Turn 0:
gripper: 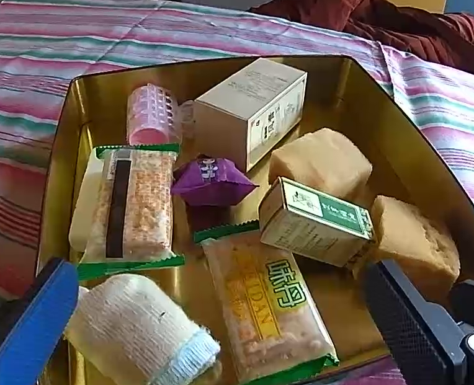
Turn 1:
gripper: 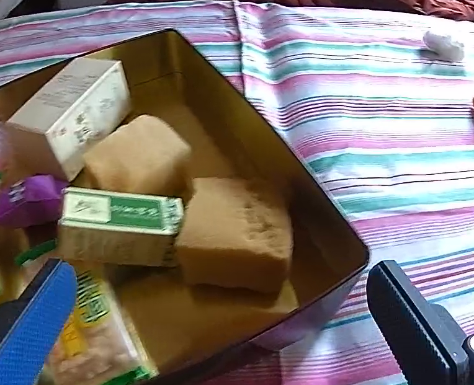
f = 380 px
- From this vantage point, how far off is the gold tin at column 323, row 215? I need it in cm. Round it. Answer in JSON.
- {"result_cm": 22}
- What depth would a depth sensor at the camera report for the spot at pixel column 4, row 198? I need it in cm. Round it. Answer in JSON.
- {"result_cm": 22}
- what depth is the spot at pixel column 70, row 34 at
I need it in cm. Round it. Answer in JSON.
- {"result_cm": 44}
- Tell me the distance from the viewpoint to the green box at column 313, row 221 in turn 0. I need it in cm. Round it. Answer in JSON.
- {"result_cm": 22}
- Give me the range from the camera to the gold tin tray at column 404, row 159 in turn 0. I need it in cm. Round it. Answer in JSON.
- {"result_cm": 31}
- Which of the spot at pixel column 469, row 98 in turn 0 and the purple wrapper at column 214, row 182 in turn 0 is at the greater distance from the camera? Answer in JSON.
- {"result": "spot at pixel column 469, row 98 in turn 0"}
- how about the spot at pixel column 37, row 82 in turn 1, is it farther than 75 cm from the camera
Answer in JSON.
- {"result": false}
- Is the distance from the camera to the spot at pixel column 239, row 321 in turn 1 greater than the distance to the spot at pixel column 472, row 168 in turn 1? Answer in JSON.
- {"result": false}
